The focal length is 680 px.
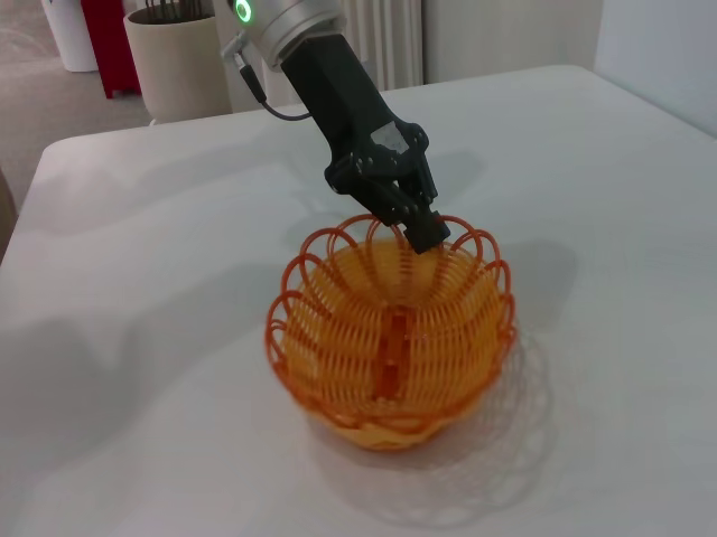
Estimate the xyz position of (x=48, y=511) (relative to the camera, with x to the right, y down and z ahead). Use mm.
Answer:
(-143, 110, 309)

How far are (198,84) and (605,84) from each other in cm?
164.3

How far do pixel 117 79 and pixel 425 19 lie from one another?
1.399m

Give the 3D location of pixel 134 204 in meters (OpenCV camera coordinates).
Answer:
(-0.192, -0.055, 0.570)

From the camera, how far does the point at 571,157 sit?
0.590 m

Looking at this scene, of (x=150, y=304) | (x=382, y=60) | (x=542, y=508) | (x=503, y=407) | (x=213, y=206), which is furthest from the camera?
(x=382, y=60)

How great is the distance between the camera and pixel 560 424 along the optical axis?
332 millimetres

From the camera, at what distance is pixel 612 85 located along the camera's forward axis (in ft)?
2.413

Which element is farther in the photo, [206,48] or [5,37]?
[5,37]

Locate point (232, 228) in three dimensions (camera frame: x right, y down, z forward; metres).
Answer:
(-0.102, -0.032, 0.522)

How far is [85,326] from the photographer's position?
16.85 inches

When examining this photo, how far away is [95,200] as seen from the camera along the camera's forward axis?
0.581 m

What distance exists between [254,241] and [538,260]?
205 mm

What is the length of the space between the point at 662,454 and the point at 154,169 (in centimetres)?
49.1

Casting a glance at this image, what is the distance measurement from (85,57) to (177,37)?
3.873ft

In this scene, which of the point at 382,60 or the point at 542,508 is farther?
the point at 382,60

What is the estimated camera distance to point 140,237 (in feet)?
1.706

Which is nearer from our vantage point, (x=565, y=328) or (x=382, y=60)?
(x=565, y=328)

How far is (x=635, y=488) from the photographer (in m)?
0.298

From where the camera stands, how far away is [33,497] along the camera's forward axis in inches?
12.48

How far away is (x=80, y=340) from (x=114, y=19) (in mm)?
2545

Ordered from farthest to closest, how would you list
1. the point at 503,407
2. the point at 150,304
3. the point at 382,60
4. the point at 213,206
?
1. the point at 382,60
2. the point at 213,206
3. the point at 150,304
4. the point at 503,407

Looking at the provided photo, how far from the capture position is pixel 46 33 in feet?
11.683
